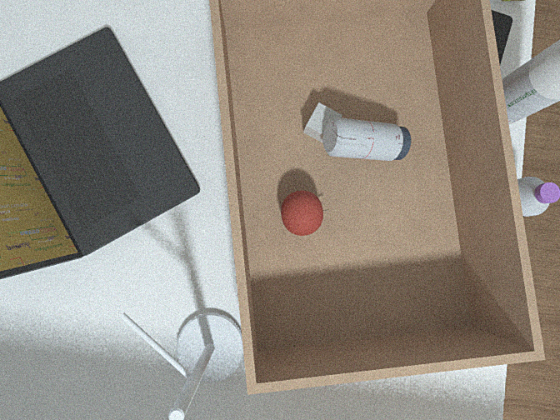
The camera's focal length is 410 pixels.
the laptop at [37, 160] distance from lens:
70.5 centimetres.
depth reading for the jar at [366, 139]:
64.8 centimetres.
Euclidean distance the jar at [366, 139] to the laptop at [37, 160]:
56.1 centimetres.
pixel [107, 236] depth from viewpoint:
70.0 centimetres.
